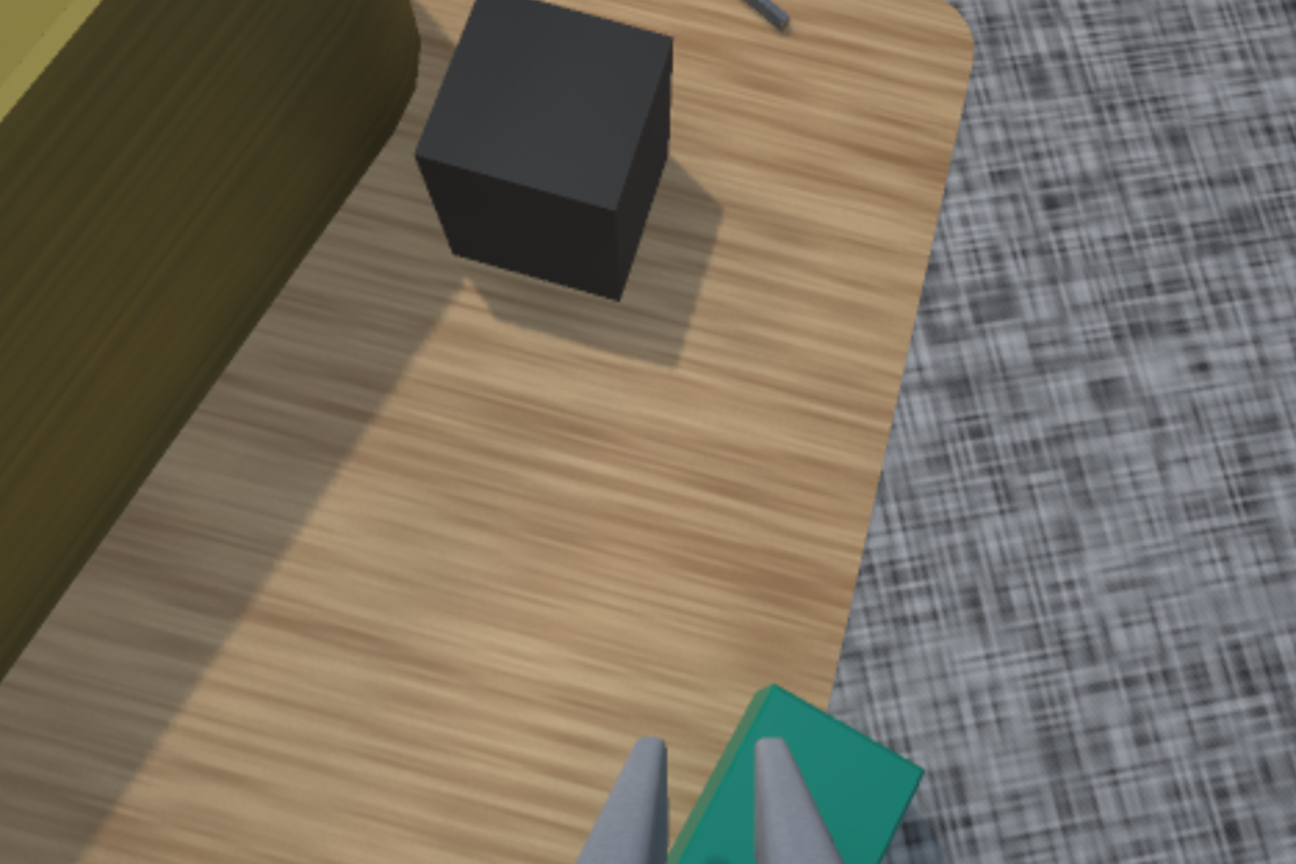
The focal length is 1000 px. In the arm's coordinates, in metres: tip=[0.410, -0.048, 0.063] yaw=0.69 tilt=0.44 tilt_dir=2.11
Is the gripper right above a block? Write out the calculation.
Block: at (549, 142)
Spot straight below the gripper: (691, 777)
Offset right in the image ≈ -0.028 m
Offset up in the image ≈ 0.111 m
Image right, in the arm's axes = (cos(yaw), sin(yaw)) = (cos(0.69), sin(0.69)) = (0.771, 0.637)
Image up, in the arm's axes = (-sin(yaw), cos(yaw)) = (-0.637, 0.771)
Move = offset right · image right + offset up · image up = -0.028 · (0.771, 0.637) + 0.111 · (-0.637, 0.771) = (-0.092, 0.068) m
Target = tip + move = (0.410, -0.048) + (-0.092, 0.068) = (0.318, 0.020) m
Distance to move = √((-0.092)² + 0.068²) = 0.114 m
Lined up (within 0.02 m)? 0.114 ≥ 0.02, so no
